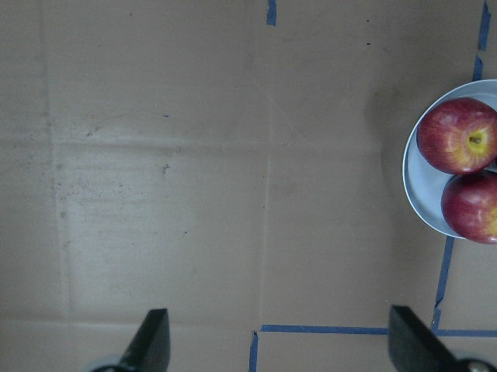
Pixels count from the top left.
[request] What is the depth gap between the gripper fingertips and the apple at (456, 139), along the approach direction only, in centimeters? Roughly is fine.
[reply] 20
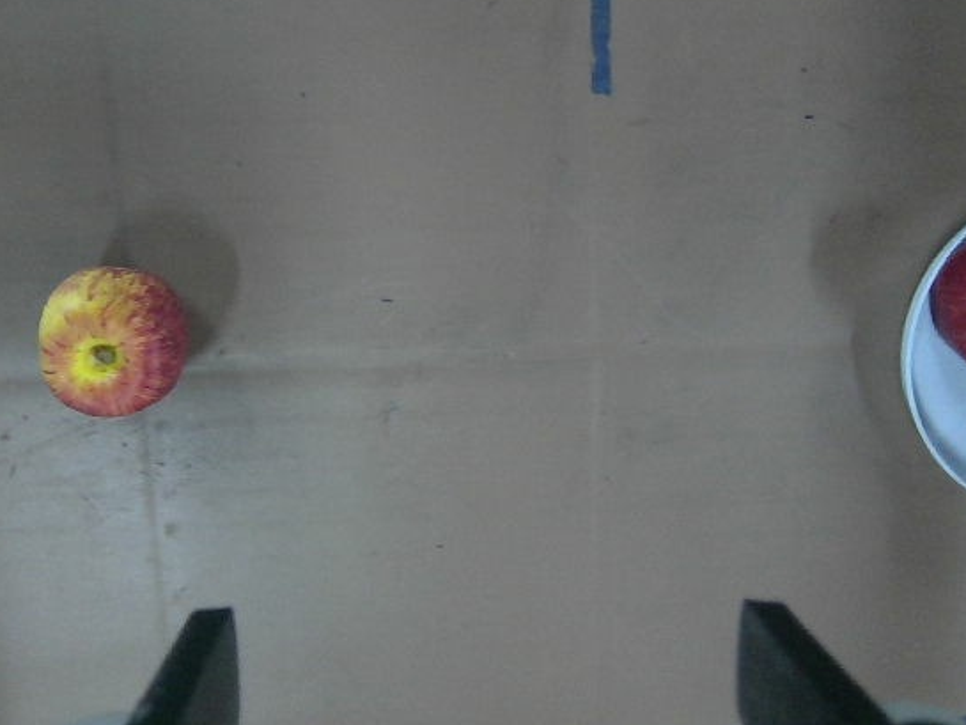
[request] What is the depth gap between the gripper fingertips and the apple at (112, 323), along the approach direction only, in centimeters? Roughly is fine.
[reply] 21
